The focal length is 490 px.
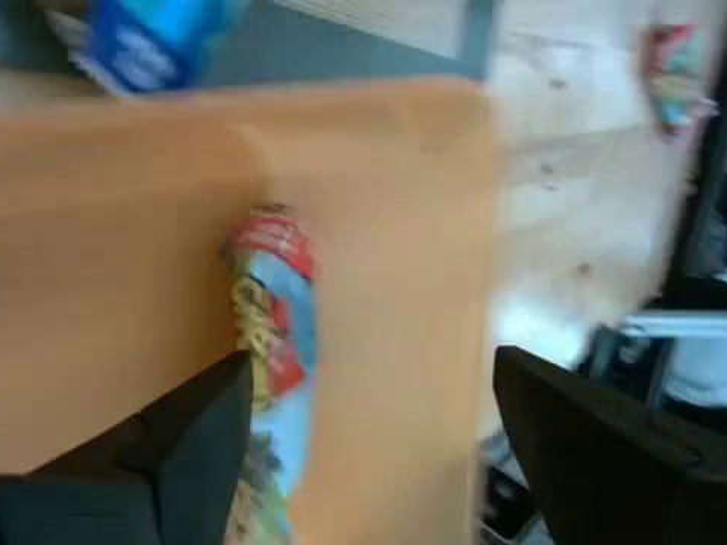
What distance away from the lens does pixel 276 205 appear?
139 millimetres

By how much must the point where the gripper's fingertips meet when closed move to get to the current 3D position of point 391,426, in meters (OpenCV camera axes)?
(0.011, 0.049, 0.112)

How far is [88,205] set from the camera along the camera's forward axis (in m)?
0.106

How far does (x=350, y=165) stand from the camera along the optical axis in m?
0.159

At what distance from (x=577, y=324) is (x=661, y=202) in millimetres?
167

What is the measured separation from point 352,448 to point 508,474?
127 millimetres

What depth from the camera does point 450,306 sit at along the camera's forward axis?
23.5 centimetres

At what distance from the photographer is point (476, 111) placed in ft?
0.682

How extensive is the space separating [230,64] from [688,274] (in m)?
0.592

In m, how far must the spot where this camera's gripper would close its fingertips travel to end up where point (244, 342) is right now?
0.031

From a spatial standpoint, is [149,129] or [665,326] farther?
[665,326]

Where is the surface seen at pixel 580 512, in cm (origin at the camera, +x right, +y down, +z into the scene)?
(3.4, 3.8, 7.9)

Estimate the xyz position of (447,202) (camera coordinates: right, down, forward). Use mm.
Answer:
(35, -29, 209)

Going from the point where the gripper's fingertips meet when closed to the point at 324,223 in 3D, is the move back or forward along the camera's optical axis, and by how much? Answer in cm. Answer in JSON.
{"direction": "forward", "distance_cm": 4.7}

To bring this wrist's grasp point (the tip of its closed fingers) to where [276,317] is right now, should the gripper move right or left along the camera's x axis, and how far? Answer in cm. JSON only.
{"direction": "left", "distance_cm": 2.3}

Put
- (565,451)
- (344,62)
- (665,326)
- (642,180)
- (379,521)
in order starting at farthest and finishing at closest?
(665,326), (642,180), (379,521), (344,62), (565,451)

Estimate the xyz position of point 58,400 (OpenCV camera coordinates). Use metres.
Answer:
(-0.073, 0.031, 0.112)

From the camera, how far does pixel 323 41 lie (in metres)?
0.142

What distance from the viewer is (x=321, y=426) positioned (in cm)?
18.6

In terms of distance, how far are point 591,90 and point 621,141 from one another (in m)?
0.077

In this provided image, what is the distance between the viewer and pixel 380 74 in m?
0.162

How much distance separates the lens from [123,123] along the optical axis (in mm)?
106

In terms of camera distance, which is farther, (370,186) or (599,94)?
(599,94)

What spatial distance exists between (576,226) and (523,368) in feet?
0.860

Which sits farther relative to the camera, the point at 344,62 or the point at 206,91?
the point at 344,62

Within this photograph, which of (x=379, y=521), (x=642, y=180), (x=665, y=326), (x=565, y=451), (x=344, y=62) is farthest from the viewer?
(x=665, y=326)

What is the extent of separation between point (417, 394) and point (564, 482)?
0.499ft
